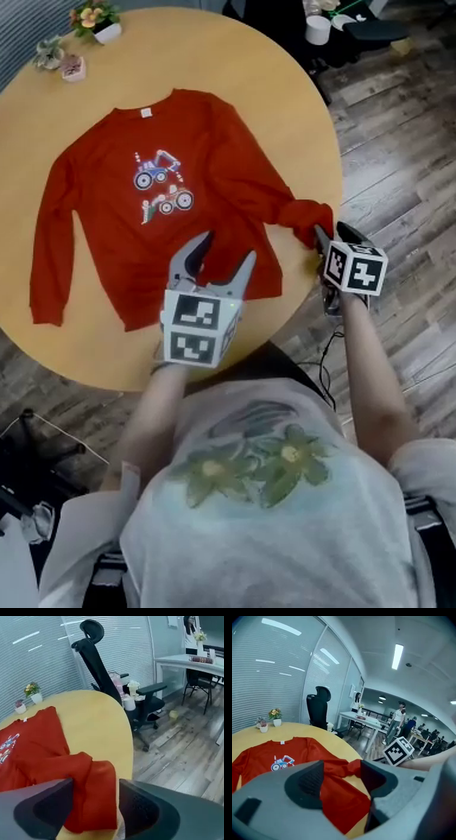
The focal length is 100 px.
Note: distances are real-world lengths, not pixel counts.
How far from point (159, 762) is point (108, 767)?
0.92 meters

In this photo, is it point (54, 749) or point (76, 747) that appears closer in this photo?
point (54, 749)

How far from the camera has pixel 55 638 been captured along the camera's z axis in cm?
63.8

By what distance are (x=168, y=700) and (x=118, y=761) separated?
1908 millimetres

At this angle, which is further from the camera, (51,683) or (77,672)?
(77,672)

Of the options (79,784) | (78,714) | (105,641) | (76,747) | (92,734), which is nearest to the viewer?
(79,784)

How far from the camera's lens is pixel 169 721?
128.6 cm

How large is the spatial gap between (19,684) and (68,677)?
18.26 inches

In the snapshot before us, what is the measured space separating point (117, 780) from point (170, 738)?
114.6 centimetres

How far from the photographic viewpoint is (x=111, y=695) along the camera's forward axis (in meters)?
0.68

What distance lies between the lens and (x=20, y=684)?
0.66m

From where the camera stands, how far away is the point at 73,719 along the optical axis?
29.0 centimetres

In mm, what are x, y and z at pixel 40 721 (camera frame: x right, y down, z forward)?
(-211, -19, 260)

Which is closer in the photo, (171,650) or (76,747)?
(76,747)

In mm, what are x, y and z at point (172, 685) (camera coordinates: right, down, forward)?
(1193, -802, 1793)

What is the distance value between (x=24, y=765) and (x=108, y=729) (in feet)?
0.61

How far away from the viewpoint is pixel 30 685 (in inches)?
19.70

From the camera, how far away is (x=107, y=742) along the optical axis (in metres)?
0.19

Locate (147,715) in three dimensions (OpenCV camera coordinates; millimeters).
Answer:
(277, -100, 790)

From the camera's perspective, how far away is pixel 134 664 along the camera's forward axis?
3.923 feet

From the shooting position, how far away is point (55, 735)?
8.48 inches

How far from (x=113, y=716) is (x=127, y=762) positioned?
13.7cm

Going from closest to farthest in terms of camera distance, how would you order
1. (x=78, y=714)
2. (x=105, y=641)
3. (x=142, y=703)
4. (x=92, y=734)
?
(x=92, y=734) < (x=78, y=714) < (x=142, y=703) < (x=105, y=641)
